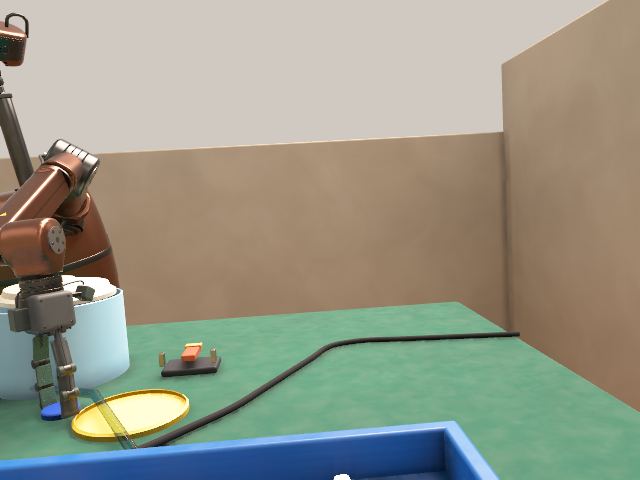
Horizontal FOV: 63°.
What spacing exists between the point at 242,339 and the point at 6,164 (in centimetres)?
197.1

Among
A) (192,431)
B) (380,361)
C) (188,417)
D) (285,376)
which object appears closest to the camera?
(192,431)

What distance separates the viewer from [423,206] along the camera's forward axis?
2.716 metres

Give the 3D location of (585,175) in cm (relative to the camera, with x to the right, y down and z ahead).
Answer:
(103.0, -25.0, 200.9)

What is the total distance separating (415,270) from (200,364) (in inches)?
73.21

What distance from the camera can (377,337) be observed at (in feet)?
3.840

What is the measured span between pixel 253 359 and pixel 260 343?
118mm

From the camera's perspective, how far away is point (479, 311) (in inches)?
109.68

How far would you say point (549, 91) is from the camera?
2235 mm

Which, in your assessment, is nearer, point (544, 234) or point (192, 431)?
point (192, 431)

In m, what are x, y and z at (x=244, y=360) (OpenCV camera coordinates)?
(-0.160, 0.256, 1.098)

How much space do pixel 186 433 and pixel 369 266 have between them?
2.017 m

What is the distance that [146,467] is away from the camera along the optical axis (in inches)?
23.09

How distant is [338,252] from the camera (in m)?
2.705

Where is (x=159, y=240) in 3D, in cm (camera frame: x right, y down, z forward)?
(-81.7, 0.3, 263.6)

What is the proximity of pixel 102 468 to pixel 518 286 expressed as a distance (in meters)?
2.433

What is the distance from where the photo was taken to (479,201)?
273.4 cm

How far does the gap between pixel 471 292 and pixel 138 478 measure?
2412 millimetres

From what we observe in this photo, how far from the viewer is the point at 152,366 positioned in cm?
109.4

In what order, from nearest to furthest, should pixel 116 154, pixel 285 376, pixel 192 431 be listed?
pixel 192 431 → pixel 285 376 → pixel 116 154

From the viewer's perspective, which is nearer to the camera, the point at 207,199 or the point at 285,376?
the point at 285,376

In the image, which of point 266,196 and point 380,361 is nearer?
point 380,361

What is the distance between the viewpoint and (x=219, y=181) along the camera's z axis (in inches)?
103.61
